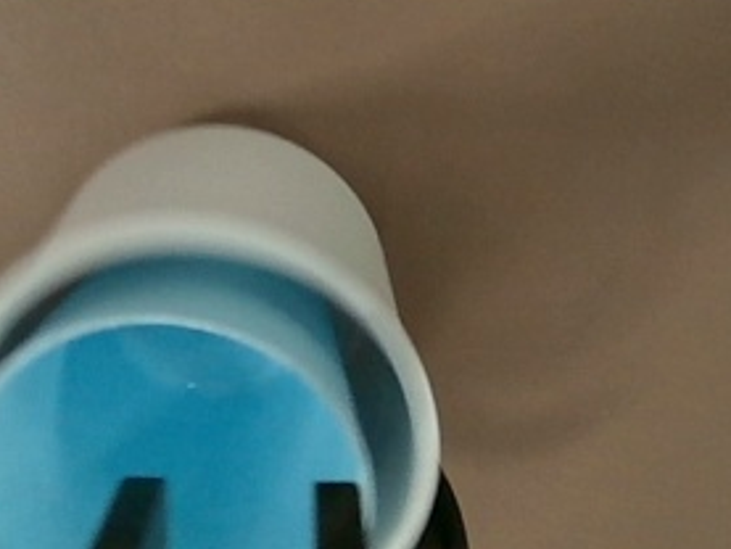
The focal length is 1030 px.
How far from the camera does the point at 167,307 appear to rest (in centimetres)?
18.0

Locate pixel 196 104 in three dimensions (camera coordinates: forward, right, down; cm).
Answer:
(25.9, -4.4, -4.4)

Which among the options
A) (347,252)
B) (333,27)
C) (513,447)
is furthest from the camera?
(513,447)

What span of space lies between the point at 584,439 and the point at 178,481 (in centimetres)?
11.9

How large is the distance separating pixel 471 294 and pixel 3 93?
0.133m

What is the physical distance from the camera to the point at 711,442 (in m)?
0.292

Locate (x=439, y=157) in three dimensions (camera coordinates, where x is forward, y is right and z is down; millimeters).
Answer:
(262, 19, -30)

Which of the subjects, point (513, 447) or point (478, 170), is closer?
point (478, 170)

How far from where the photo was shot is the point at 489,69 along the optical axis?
25.5 cm

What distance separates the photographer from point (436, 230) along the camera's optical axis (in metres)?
0.269

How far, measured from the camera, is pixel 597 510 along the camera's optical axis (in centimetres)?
29.9

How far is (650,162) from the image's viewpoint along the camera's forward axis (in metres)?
0.263

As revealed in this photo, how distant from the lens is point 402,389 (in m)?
0.209

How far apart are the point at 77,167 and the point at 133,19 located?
0.042 metres

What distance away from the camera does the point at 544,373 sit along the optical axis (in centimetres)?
28.4

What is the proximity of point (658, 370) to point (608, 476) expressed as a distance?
1.35 inches

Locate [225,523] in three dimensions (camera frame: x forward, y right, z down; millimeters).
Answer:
(218, -30, 52)

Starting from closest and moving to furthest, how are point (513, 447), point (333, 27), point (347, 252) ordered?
point (347, 252), point (333, 27), point (513, 447)

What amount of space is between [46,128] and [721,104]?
0.565ft

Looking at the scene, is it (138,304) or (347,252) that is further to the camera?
(347,252)

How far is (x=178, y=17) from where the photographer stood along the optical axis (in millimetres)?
250

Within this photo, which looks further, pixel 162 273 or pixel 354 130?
pixel 354 130

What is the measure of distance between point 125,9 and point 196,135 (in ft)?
0.121
